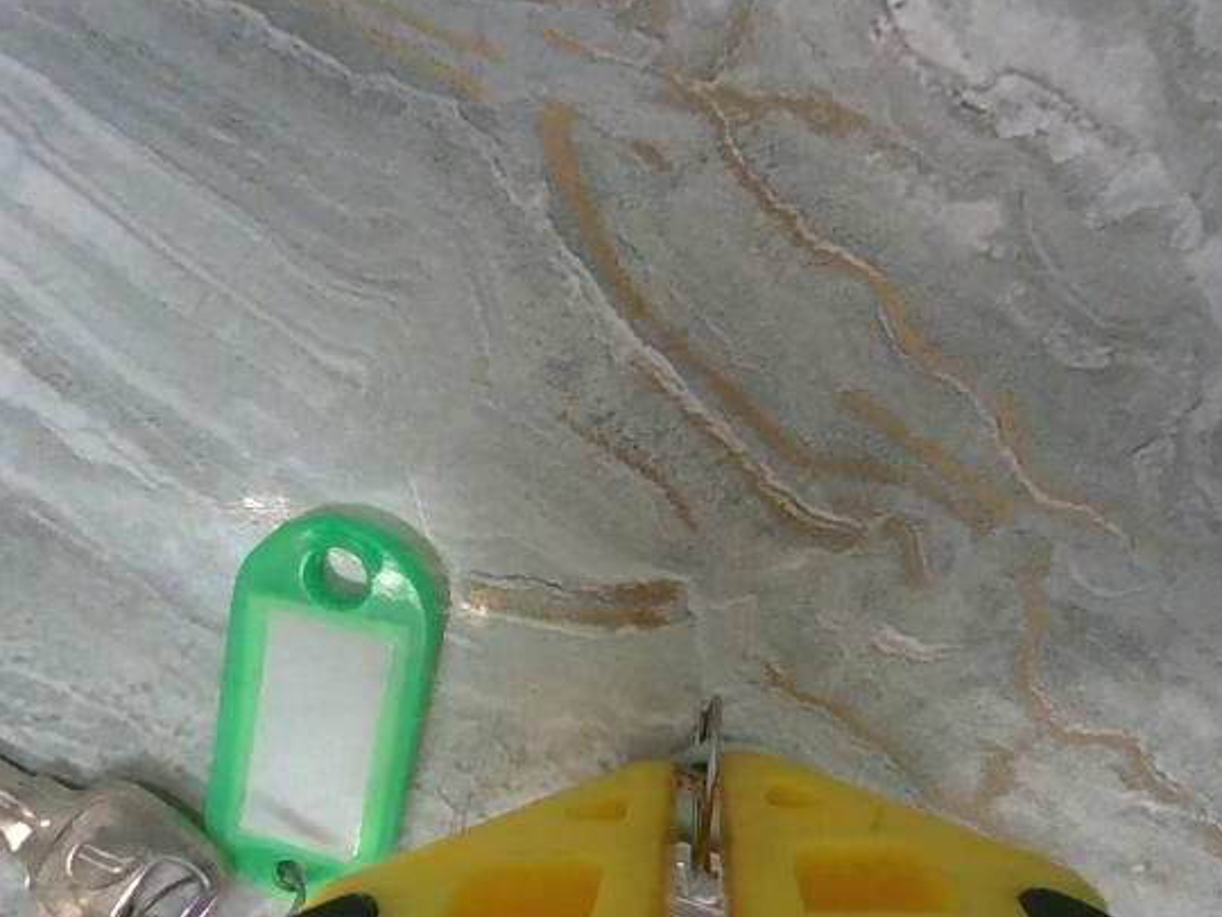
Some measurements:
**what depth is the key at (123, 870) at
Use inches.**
The range from the camera to the key at (123, 870) is 4.0 in.

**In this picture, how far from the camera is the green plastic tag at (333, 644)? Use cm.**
The range from the camera to the green plastic tag at (333, 644) is 9.5 cm.

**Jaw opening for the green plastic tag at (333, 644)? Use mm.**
The width of the green plastic tag at (333, 644) is 23 mm.

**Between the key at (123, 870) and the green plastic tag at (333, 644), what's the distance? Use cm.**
As the crow flies, the key at (123, 870) to the green plastic tag at (333, 644) is 4.0 cm.

